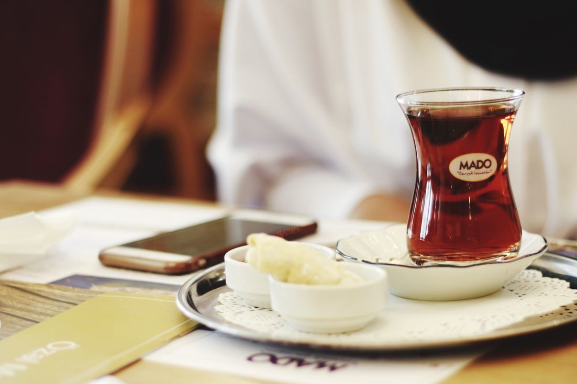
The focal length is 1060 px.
Please identify which of the smartphone located at [202, 243] and the small white bowl located at [436, 276] is nearest the camera.
Answer:
small white bowl
How far does the camera sit from the paper placemat located at [314, 366]? Report lengths in centimetres.
Answer:
46.4
Range to the white lace doily located at [424, 315]? Report lengths in centimetres.
Answer:
50.1
